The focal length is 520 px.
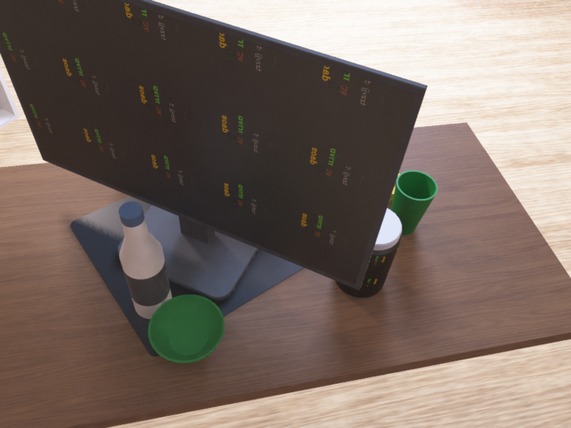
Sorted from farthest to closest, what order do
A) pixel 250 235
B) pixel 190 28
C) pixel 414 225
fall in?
pixel 414 225 > pixel 250 235 > pixel 190 28

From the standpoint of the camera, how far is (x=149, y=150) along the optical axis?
77.5 centimetres

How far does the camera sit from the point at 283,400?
136.1 cm

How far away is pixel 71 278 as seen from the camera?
86.1cm

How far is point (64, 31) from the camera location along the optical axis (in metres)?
0.673

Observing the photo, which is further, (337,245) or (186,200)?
(186,200)

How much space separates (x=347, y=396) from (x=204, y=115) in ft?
3.201

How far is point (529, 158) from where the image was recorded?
205.0 centimetres

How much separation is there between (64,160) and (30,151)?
1.138 metres

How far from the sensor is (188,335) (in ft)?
2.633

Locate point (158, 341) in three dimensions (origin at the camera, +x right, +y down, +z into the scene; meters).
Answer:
(-0.191, 0.191, 0.778)

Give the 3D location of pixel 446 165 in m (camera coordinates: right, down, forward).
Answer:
(0.342, -0.102, 1.100)

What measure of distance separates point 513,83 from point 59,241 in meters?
2.157

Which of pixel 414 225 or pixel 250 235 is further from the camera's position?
pixel 414 225

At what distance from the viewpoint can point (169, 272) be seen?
0.868 m

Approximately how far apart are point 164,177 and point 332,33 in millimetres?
1982

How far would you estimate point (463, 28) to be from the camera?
266.6cm

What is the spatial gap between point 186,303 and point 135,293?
0.086 meters

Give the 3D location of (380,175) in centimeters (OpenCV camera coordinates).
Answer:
(11.3, -4.5, 61.6)

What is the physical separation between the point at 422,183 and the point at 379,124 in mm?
400

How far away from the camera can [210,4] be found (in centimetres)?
265.3

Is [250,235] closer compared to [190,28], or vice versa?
[190,28]

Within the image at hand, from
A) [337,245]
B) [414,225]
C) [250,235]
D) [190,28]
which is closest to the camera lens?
[190,28]
